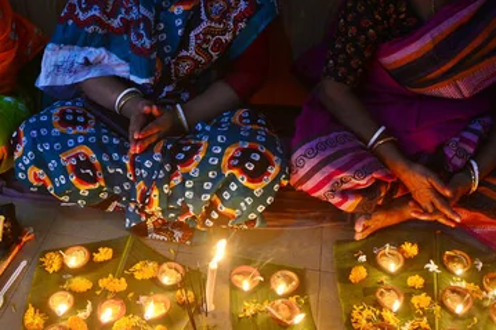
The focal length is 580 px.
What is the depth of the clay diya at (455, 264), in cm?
232.2
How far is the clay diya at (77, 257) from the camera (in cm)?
242.4
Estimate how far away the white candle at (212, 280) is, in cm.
201.4
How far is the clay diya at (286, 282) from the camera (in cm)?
227.1
